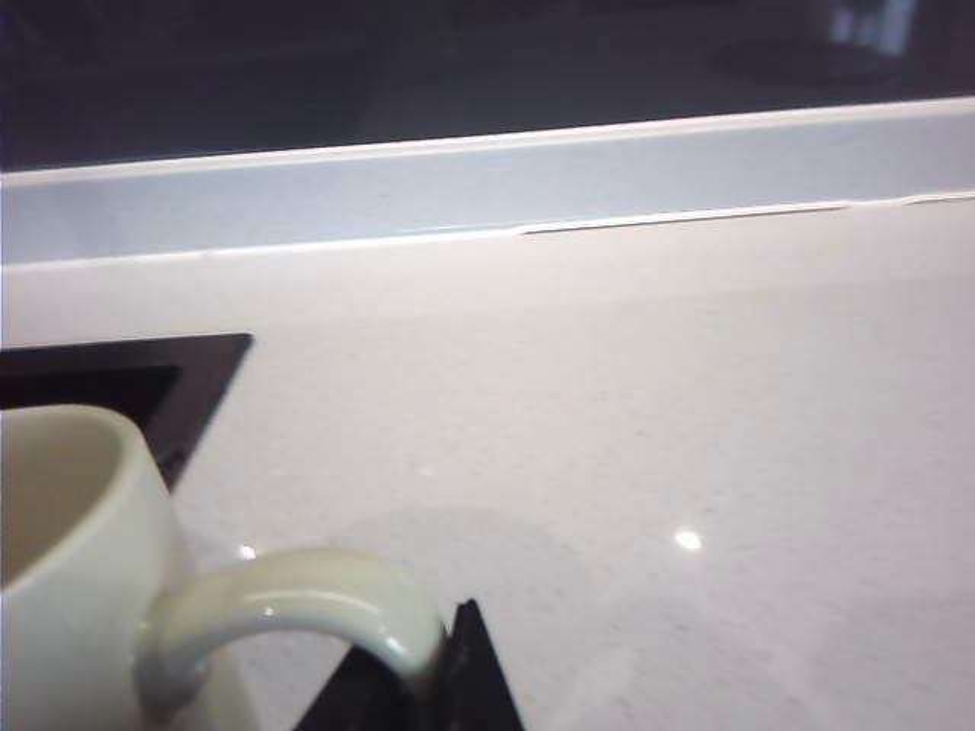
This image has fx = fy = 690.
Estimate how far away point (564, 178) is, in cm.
40.3
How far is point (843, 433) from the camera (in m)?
0.251
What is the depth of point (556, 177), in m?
0.403
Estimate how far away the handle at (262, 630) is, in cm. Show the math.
Physical size ≈ 3.7 cm
Edges: (139, 644), (436, 611)
Size in pixels = sqrt((436 - 139)^2 + (644 - 611)^2) = 299 px
Depth = focal length * physical size / size in pixels = 690 * 3.7 / 299 = 8.5 cm
